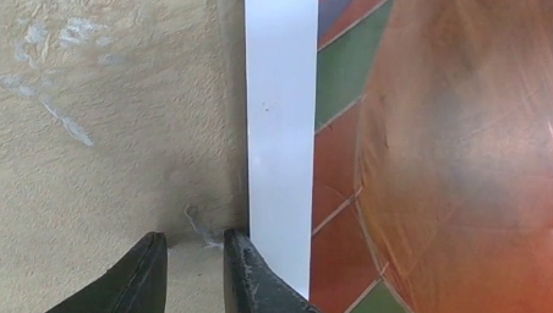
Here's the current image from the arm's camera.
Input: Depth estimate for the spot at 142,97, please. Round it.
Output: Roughly 13cm.
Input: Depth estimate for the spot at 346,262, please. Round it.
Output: Roughly 15cm.
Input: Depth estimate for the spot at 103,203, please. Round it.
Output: Roughly 15cm.
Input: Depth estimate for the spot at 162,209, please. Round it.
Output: Roughly 15cm.
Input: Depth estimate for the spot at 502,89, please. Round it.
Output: Roughly 13cm.
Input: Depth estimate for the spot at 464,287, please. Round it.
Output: Roughly 15cm.
